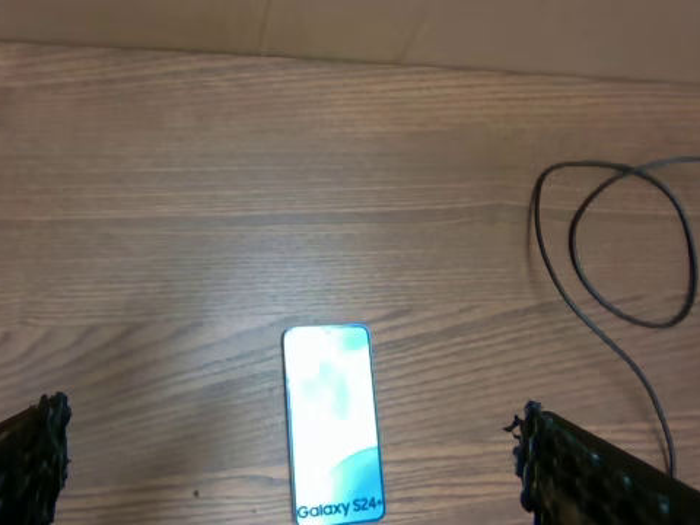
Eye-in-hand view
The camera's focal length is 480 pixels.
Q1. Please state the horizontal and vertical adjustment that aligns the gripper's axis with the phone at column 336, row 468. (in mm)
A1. 31 to the right; 243 down

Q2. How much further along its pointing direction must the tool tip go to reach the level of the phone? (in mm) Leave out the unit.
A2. 198

